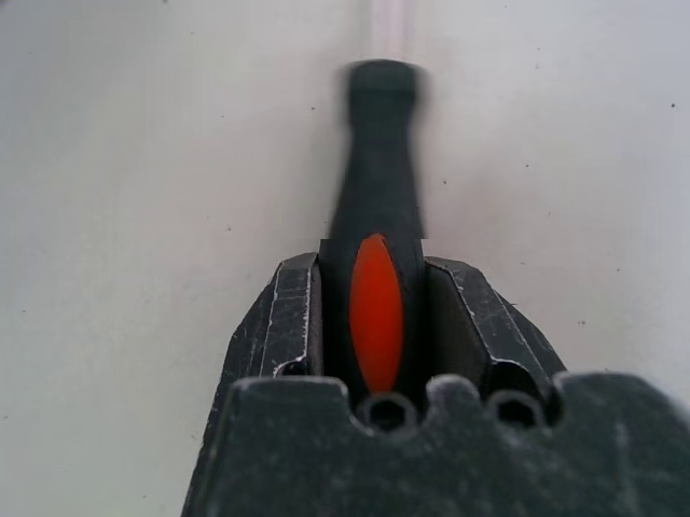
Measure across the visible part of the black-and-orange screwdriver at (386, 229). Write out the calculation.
Real size ~ 2.1 cm
Endpoints: (330, 231), (422, 228)
Size in pixels = sqrt((422 - 330)**2 + (231 - 228)**2) = 92 px
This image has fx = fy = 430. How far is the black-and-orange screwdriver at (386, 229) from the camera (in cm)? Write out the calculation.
Distance from the camera = focal length * real size / size in pixels = 430 * 2.1 / 92 = 9.8 cm
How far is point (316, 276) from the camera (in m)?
0.095
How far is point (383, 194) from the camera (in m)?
0.098
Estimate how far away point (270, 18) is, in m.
0.113
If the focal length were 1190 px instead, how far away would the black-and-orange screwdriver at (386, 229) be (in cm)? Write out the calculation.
Distance from the camera = focal length * real size / size in pixels = 1190 * 2.1 / 92 = 27.2 cm
